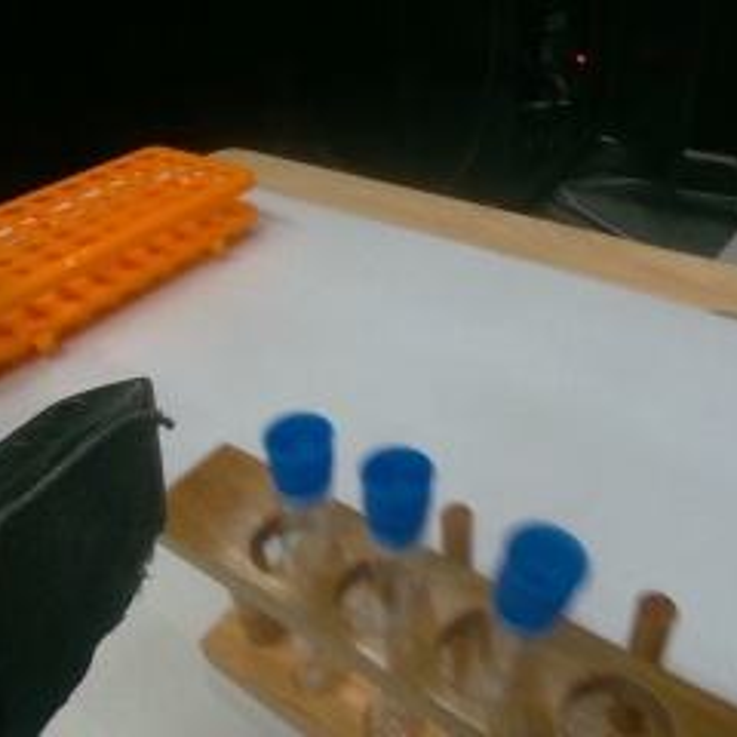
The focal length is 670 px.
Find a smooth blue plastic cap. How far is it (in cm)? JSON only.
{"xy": [296, 437], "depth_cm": 15.4}
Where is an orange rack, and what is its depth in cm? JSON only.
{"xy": [56, 253], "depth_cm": 40.5}
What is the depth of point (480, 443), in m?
0.322
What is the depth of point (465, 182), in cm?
164.8
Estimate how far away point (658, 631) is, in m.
0.167
